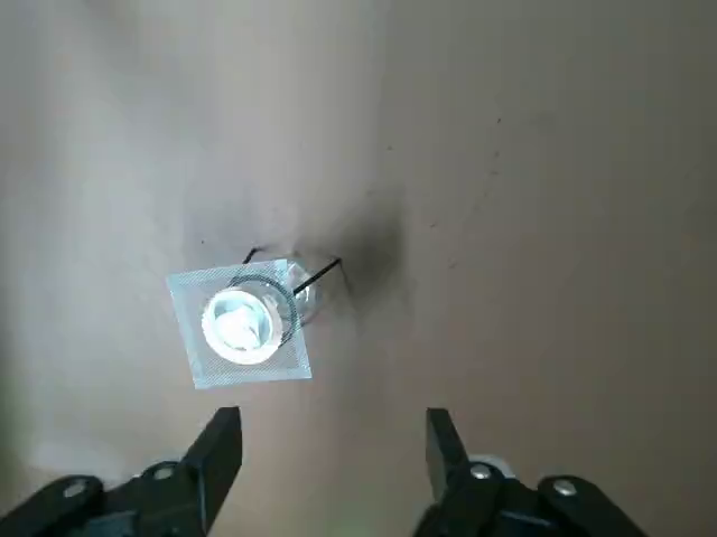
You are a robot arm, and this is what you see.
* **the crucible at (x=212, y=303) left-right relation to gripper:** left
* **L/R of the modeling clay sample at (x=240, y=324) w.r.t. gripper:** left
* **depth of the crucible at (x=212, y=303) (centimeters):** 43
